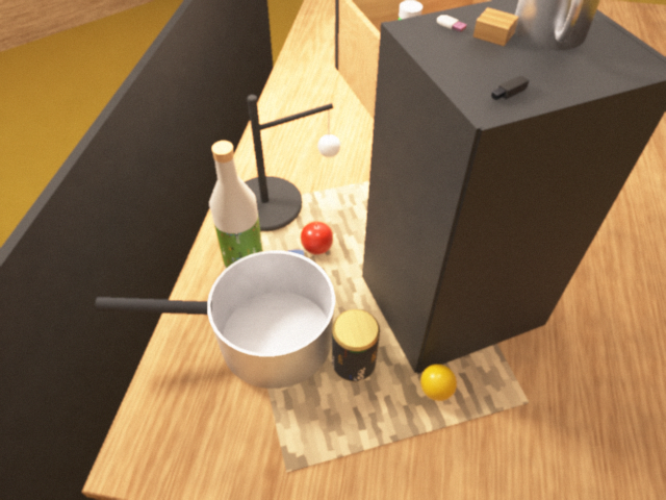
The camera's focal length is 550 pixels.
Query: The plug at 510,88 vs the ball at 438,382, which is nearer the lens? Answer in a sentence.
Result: Of the plug at 510,88 and the ball at 438,382, nearest the camera position is the plug.
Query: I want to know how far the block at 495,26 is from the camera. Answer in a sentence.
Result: From the lens, the block at 495,26 is about 24.4 inches away.
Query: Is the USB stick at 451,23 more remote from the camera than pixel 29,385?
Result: No.
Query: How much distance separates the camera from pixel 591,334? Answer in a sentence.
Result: Pixel 591,334 sits 38.4 inches from the camera.
